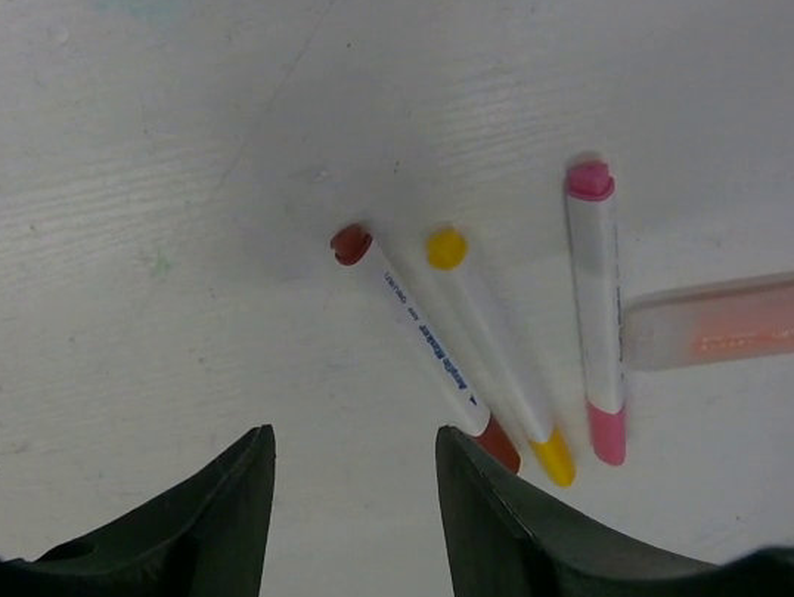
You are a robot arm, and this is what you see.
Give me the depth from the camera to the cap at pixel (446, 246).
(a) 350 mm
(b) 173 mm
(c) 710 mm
b
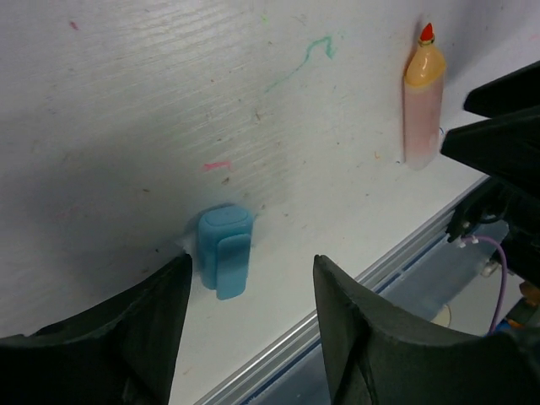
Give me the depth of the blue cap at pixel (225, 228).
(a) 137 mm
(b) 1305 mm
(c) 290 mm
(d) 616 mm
a
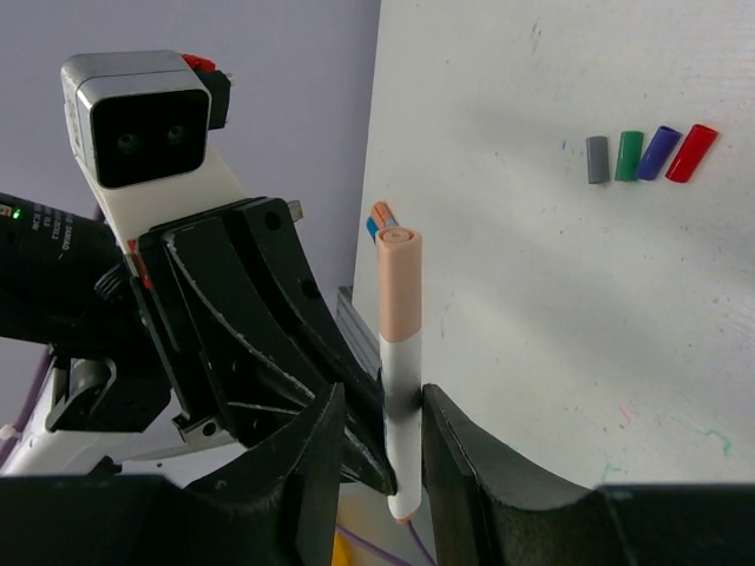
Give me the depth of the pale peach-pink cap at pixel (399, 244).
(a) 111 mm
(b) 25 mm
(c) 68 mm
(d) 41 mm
a
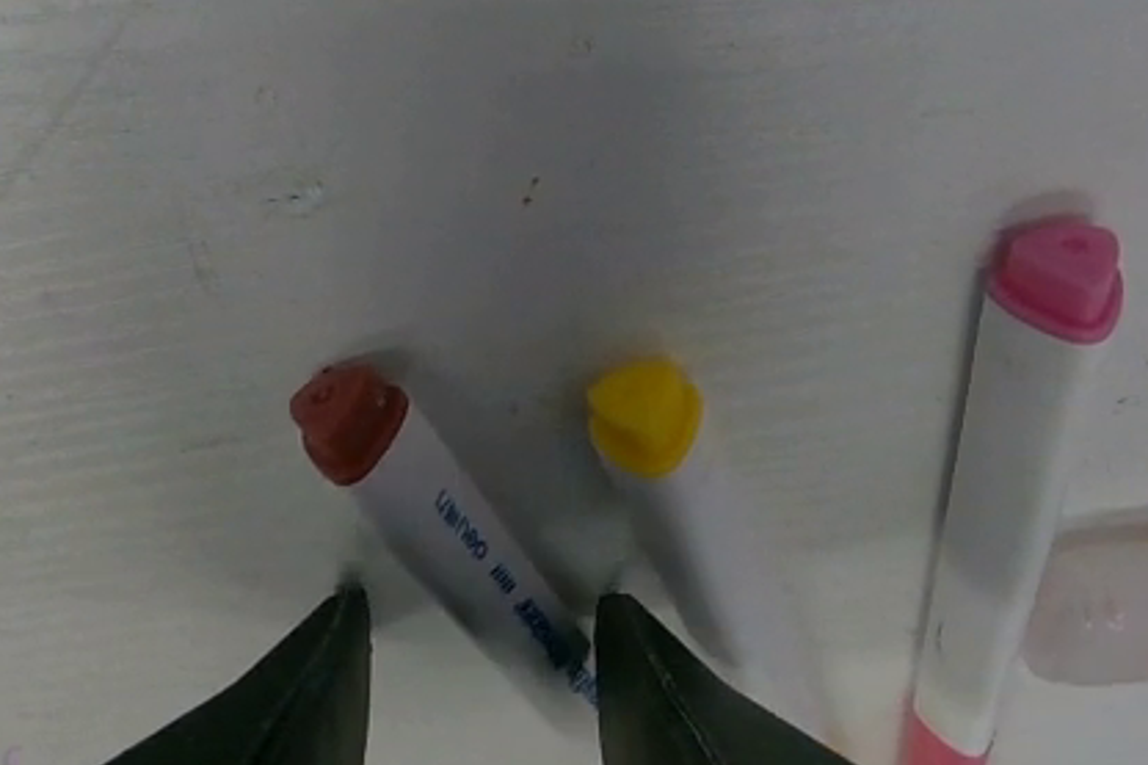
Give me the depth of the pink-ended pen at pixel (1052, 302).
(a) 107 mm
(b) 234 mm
a
